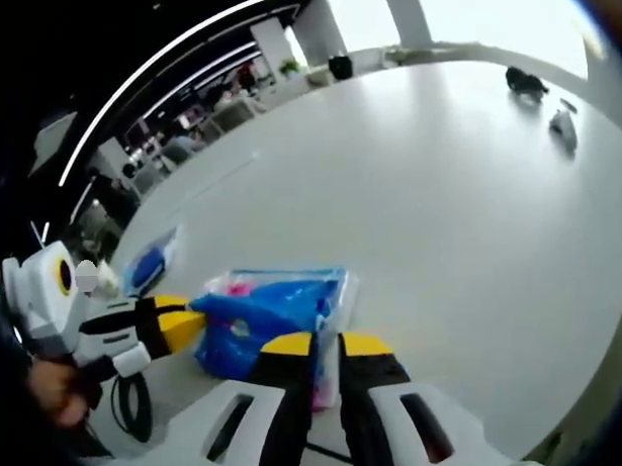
In the real scene, point (254, 140) and point (246, 78) are separated by 18.2 feet, point to point.
The 3D distance between point (466, 218) and point (456, 367) comes to 0.4 feet.
Looking at point (338, 73) and point (254, 140), the one further back is point (338, 73).
